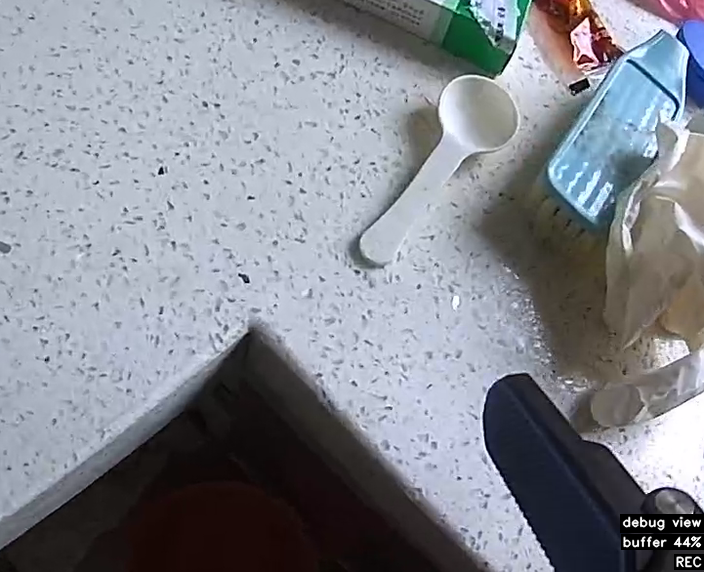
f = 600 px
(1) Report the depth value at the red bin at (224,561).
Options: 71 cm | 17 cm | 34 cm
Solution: 71 cm
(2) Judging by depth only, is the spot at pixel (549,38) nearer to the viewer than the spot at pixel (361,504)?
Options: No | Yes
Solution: No
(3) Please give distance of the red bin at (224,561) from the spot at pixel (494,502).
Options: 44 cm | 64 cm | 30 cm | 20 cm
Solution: 64 cm
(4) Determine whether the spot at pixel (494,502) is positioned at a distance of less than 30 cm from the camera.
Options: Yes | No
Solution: Yes
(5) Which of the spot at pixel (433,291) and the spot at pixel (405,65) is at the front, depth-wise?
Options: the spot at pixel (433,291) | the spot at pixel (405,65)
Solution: the spot at pixel (433,291)
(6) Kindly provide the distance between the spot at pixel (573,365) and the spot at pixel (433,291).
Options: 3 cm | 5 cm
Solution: 5 cm
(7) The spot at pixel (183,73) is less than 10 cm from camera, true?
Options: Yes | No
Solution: No
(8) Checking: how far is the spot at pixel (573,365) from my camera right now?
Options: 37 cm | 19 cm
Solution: 19 cm
